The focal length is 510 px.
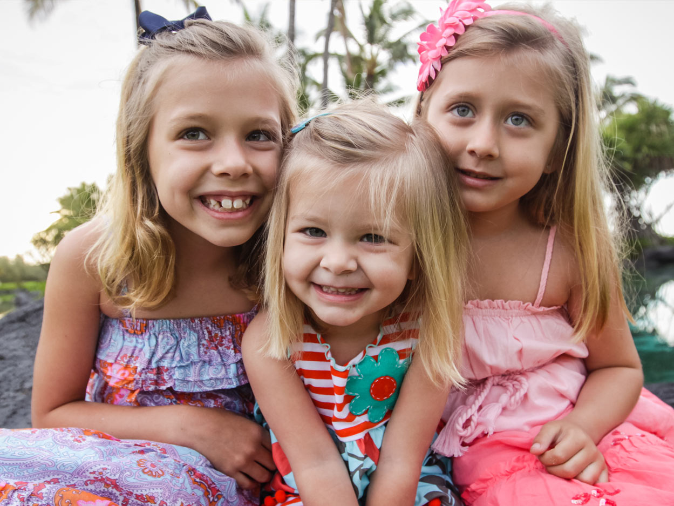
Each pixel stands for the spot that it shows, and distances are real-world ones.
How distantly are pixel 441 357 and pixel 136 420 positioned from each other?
963mm

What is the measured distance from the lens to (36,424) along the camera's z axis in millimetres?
1701

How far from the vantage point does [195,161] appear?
4.65 ft

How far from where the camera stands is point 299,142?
1.40 m

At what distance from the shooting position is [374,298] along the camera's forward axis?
1.28 metres

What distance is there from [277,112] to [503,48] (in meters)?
0.69

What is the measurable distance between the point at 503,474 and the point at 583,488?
22cm

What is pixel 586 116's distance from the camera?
64.1 inches

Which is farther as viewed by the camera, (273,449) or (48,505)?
(273,449)

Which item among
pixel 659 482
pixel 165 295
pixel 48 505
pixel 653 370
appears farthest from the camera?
pixel 653 370

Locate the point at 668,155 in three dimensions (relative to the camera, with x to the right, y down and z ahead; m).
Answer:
(15.08, -4.44, 23.51)

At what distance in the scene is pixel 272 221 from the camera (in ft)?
4.62

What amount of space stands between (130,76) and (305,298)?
0.97 metres

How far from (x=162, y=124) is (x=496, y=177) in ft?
3.24

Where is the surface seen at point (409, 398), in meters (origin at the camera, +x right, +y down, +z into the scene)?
(0.20, 0.40, 1.42)

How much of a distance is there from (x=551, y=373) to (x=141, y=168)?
4.92ft

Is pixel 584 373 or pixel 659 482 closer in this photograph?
pixel 659 482

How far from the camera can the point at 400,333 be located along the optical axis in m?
1.49

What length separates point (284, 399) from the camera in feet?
4.57

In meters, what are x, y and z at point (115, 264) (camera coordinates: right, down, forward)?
(-0.69, 0.04, 1.58)

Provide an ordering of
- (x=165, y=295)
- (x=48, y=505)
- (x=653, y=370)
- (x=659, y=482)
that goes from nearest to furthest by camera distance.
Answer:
(x=48, y=505), (x=659, y=482), (x=165, y=295), (x=653, y=370)

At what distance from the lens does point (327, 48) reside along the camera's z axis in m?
12.8

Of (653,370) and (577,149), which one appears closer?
(577,149)
